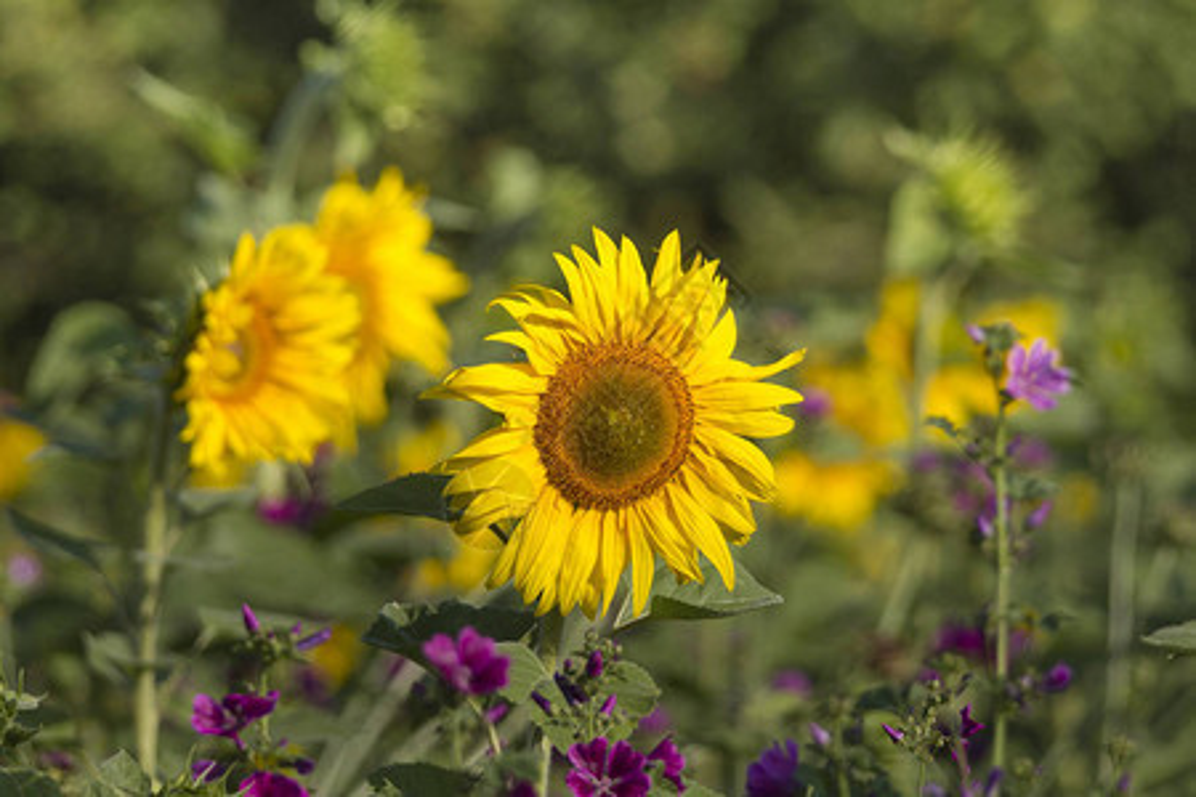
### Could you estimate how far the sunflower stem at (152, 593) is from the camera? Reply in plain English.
The distance between the camera and the sunflower stem at (152, 593) comes out to 120.7 cm.

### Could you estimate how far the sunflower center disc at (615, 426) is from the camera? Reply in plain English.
The distance between the camera and the sunflower center disc at (615, 426) comes out to 95.0 cm.

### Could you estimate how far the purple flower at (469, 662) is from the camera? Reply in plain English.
The distance between the camera and the purple flower at (469, 662) comes out to 86.5 cm.

